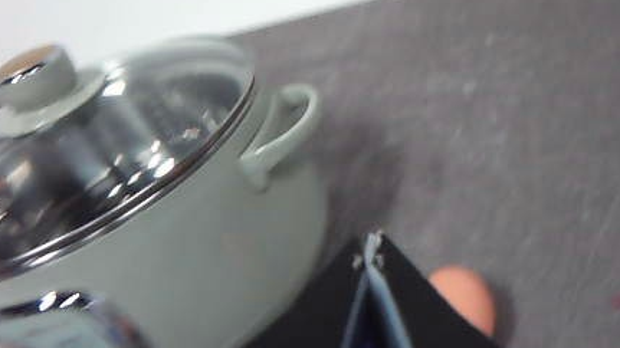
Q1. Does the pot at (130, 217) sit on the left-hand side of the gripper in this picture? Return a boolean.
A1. True

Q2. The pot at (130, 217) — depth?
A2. About 310mm.

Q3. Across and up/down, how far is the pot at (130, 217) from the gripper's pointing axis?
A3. 114mm left, then 80mm down.

